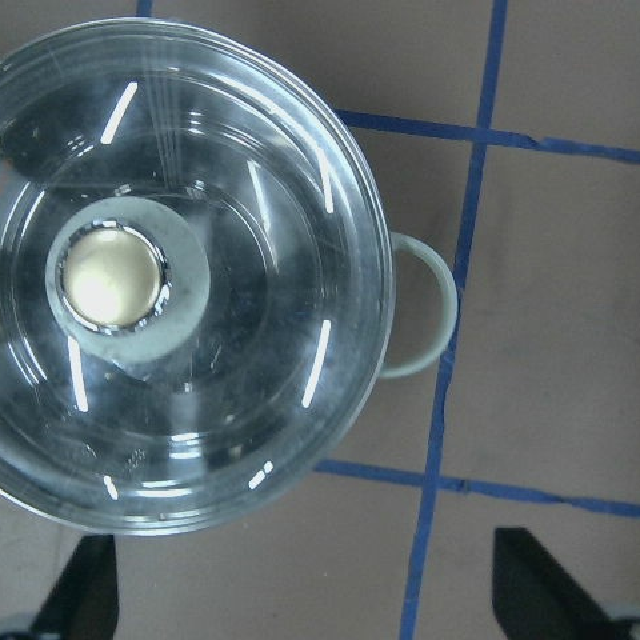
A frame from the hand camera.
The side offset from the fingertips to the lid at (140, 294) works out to 5.6cm left.
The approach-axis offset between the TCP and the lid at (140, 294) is 8.0cm.
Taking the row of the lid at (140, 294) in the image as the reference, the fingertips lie below it.
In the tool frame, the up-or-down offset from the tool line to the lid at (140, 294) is 6.0cm up.
